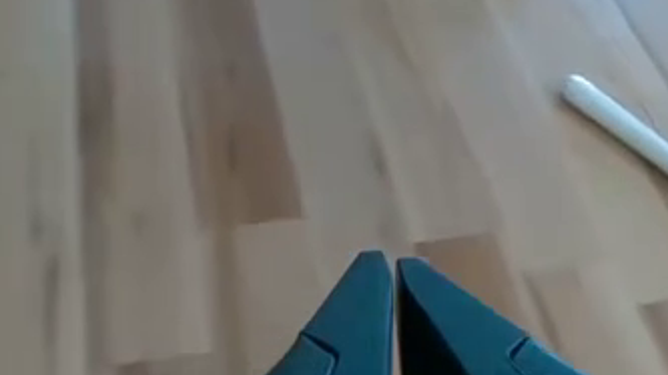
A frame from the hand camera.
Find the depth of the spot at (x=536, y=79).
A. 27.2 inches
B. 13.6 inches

B

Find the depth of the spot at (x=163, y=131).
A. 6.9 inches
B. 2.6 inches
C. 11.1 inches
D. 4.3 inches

C

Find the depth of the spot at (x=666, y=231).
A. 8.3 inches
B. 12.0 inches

B

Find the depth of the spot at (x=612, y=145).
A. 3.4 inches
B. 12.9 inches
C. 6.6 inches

B

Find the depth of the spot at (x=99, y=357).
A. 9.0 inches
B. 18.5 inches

A

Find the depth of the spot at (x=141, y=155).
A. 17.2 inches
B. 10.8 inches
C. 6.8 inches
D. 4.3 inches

B

